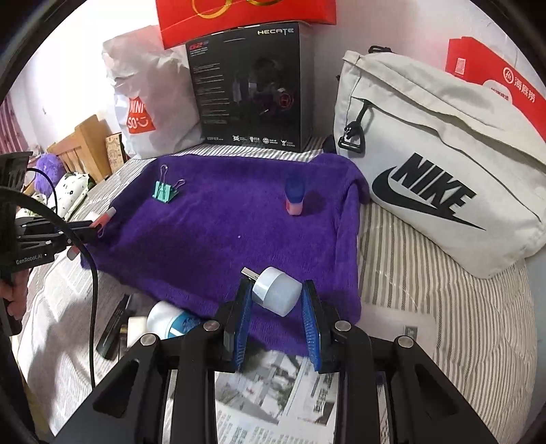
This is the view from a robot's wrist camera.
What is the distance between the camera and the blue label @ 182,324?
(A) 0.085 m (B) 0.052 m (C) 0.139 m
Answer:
C
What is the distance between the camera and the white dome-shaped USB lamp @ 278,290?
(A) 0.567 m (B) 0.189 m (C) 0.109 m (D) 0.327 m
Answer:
C
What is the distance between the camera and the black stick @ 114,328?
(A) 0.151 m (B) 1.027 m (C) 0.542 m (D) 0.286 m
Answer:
A
